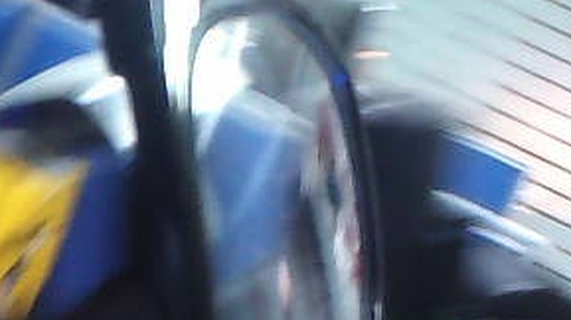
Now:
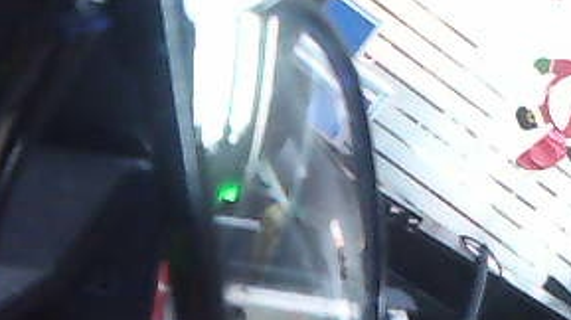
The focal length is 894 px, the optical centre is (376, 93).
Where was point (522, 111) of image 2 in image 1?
out of view
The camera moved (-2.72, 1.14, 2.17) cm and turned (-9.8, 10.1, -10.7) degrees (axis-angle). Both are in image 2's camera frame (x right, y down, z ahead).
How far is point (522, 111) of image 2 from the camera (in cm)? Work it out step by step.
In image 1: out of view, so can't triangulate
Estimated depth ≈ 210.9 cm
